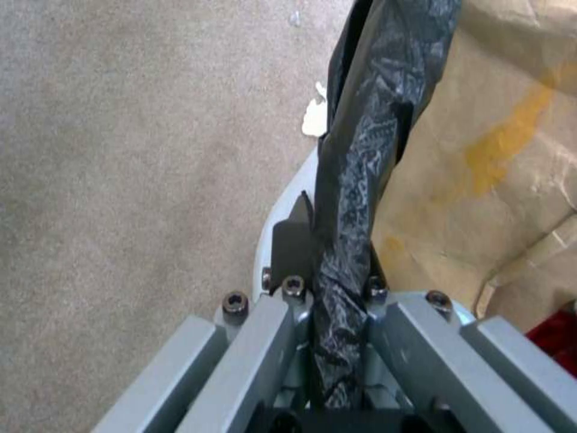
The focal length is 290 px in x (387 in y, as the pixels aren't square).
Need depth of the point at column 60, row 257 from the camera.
13.9 inches.

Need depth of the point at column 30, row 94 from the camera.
14.0 inches.

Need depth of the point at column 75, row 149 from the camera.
14.6 inches.

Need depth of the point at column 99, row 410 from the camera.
13.9 inches.

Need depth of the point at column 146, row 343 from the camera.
15.3 inches.

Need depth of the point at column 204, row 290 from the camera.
17.0 inches.

